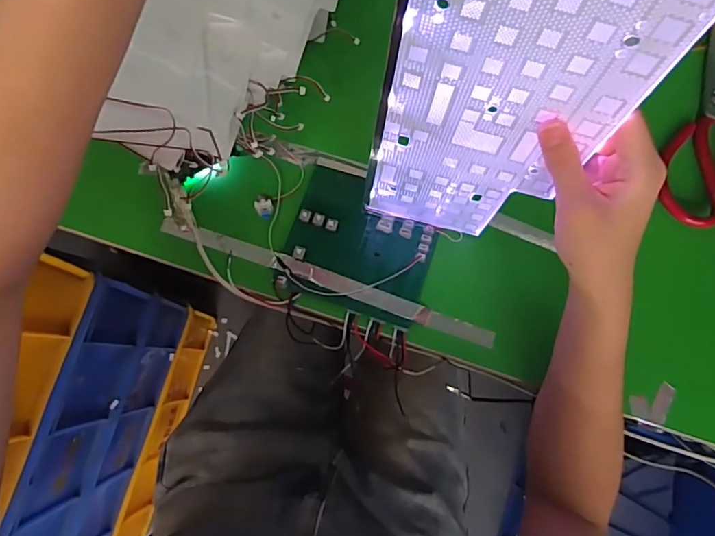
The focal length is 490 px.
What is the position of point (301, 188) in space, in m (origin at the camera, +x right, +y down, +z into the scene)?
(-0.048, -0.069, 0.421)

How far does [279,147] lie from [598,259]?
261 mm

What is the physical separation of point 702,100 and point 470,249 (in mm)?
255

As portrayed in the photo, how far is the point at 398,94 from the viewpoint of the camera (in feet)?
0.924

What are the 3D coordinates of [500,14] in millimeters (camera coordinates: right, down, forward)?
(65, -114, 221)

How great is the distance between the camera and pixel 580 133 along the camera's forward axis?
10.75 inches

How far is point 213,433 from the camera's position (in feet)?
1.735

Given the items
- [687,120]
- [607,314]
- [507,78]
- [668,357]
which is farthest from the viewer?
[668,357]

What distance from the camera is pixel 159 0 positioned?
0.346 m

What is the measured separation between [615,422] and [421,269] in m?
0.178

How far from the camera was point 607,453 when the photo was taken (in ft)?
1.169

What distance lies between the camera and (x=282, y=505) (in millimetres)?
473

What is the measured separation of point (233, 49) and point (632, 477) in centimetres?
109.2

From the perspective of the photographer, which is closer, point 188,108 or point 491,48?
point 491,48

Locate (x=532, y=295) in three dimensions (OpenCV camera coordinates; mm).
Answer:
(148, 23, 418)

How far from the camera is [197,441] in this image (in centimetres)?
54.1

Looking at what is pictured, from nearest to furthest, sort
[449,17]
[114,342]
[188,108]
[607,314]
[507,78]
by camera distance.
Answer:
[449,17], [507,78], [607,314], [188,108], [114,342]

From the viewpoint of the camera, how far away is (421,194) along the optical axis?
0.373m

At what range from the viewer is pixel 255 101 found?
0.373 m

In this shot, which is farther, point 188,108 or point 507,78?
point 188,108

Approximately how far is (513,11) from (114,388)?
0.721 metres

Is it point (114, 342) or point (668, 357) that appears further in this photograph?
point (114, 342)

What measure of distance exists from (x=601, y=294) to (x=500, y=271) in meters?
0.126
